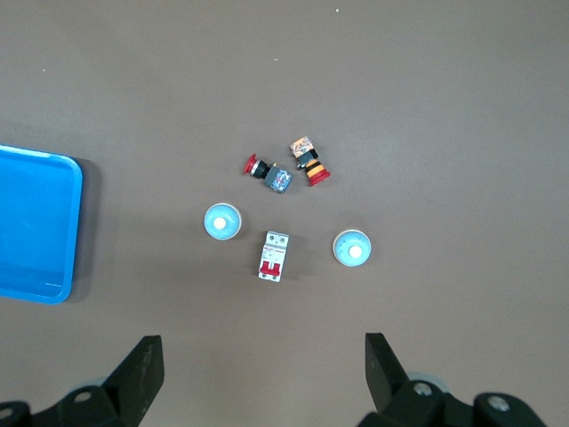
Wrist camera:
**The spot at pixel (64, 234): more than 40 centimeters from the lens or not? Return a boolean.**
True

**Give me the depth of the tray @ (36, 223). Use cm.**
About 61.8 centimeters.

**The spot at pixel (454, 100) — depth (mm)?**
570 millimeters.

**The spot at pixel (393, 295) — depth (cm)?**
That's 60.5 centimeters.

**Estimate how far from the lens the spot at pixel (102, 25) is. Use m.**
Approximately 0.585 meters.

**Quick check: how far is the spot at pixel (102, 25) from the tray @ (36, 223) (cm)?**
Looks like 37.0 centimeters.

